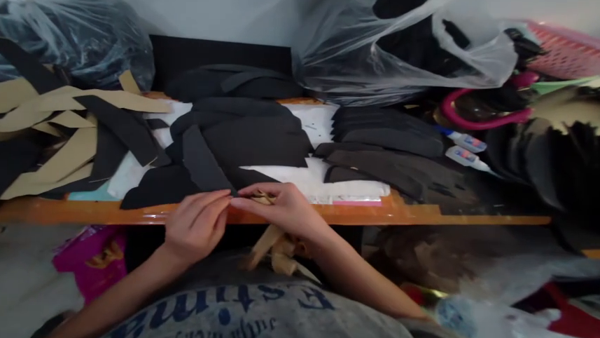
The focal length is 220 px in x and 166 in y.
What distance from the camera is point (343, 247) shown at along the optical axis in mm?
295

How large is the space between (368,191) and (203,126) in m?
0.351

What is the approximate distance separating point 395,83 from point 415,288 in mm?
906

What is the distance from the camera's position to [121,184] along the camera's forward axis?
33.3 cm

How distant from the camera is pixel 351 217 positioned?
42.1 centimetres

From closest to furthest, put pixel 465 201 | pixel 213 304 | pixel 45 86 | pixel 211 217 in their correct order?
pixel 213 304
pixel 211 217
pixel 45 86
pixel 465 201

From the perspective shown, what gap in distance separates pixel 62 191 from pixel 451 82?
66.6cm

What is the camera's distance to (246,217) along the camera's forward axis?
373mm

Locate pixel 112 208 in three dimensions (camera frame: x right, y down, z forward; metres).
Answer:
(-0.304, 0.088, 0.321)

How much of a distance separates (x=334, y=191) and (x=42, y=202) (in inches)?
19.40

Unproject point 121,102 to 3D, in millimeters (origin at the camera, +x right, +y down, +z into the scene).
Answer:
(-327, -161, 342)

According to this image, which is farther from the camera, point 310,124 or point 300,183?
point 310,124

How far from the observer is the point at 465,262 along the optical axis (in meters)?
1.113

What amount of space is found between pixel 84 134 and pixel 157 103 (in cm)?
14.8

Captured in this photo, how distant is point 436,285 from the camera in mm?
993

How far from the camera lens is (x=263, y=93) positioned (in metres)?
0.453

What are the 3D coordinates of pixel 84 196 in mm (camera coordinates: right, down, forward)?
(-351, 62, 311)

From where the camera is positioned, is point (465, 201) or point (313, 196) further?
point (465, 201)

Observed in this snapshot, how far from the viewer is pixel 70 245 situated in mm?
690

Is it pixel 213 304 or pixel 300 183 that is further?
pixel 300 183

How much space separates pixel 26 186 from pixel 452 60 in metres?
0.794

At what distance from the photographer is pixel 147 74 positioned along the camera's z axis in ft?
1.242

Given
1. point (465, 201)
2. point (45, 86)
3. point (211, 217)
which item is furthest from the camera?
point (465, 201)
